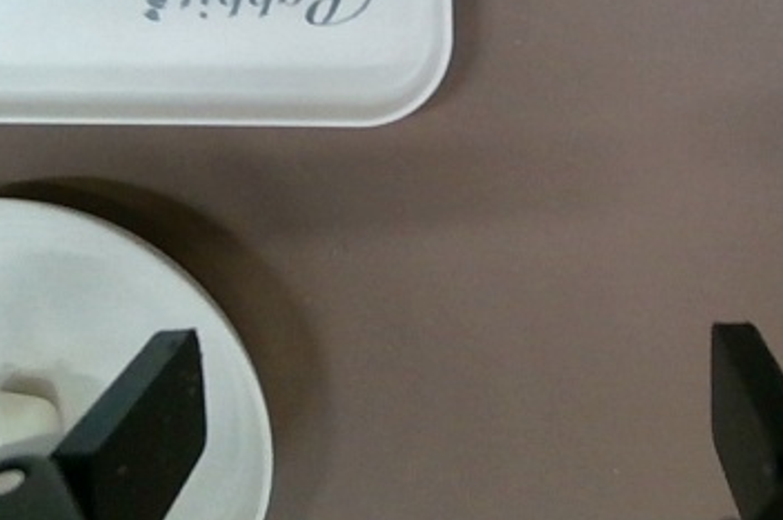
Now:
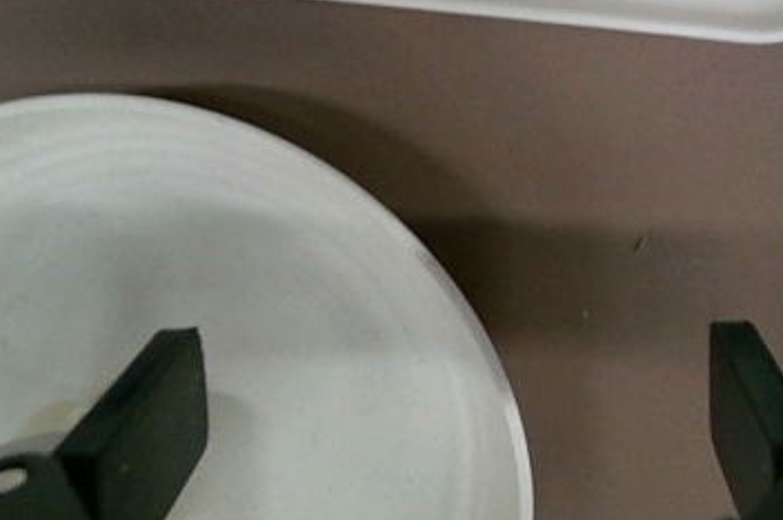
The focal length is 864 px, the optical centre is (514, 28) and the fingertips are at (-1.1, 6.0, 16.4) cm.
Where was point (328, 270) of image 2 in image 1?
[138, 289]
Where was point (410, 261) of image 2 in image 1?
[186, 283]
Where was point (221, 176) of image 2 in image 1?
[63, 237]
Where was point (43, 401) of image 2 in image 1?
out of view
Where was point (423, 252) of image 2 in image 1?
[188, 278]
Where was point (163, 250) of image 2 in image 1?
[32, 285]
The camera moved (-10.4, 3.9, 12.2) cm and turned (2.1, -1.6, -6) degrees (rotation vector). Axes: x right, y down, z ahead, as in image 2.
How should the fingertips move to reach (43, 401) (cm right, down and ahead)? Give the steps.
Match in image 1: out of view, so can't triangulate
Depth: about 22.9 cm
Right of the camera: about -12.7 cm
Down from the camera: about 10.0 cm
From the fingertips = (right, down, depth) - fingertips = (-12.7, 10.0, 22.9) - (-1.1, 6.0, 16.4) = (-11.6, 4.0, 6.5) cm
Would the fingertips close on that exact spot? no
